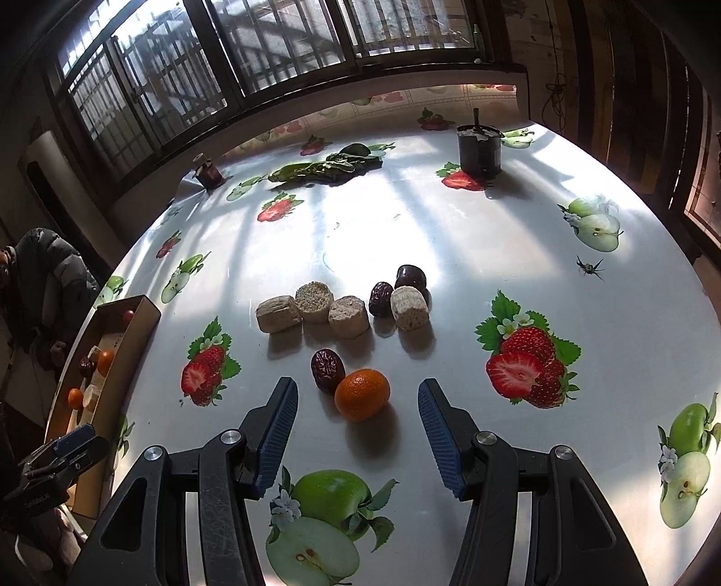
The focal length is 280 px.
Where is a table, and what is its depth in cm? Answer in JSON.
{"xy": [517, 280], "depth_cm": 19.5}
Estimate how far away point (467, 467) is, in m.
0.07
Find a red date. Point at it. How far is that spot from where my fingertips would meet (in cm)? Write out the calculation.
Where the fingertips would meet: at (358, 387), depth ≈ 12.9 cm
Red date: at (328, 369), depth ≈ 17.5 cm
Forward = object depth − fingertip depth = 17.5 − 12.9 = 4.6 cm
Right of the fingertips ≈ -1.9 cm
Down from the fingertips ≈ 0.1 cm
Total distance = √(forward² + right² + down²) = √(4.6² + (-1.9)² + 0.1²) = 5.0 cm
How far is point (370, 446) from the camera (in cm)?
15.3
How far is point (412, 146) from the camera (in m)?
0.41
